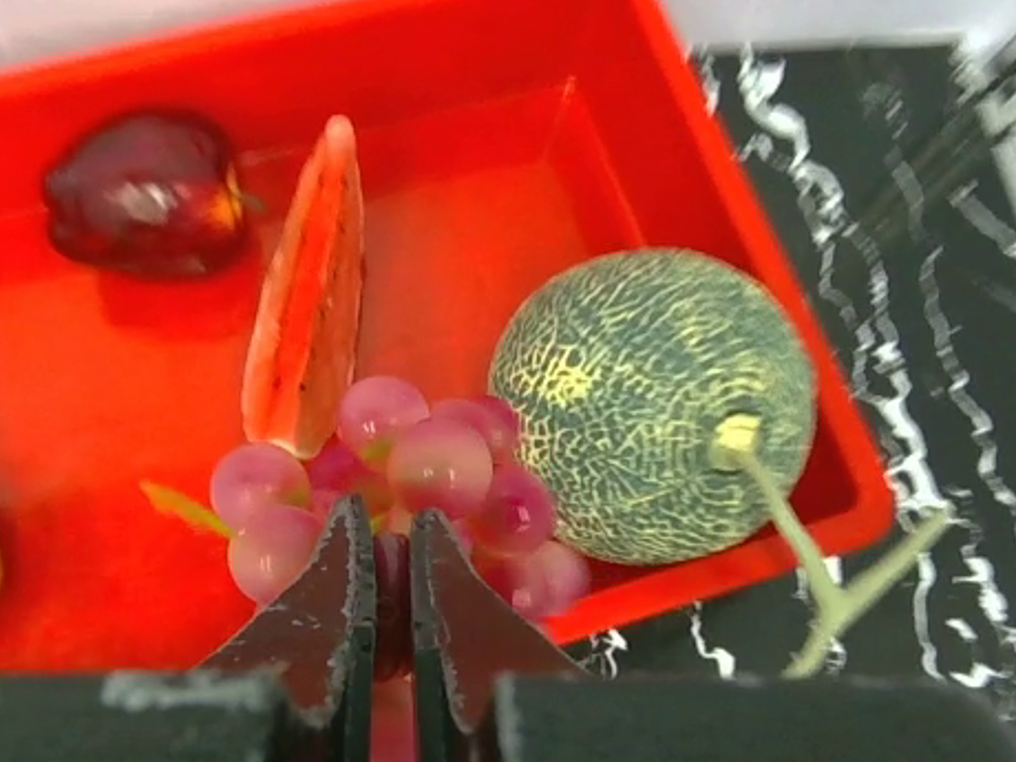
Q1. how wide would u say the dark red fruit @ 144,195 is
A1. roughly 8.2 centimeters

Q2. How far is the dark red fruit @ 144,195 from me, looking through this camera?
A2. The depth is 36.2 centimeters.

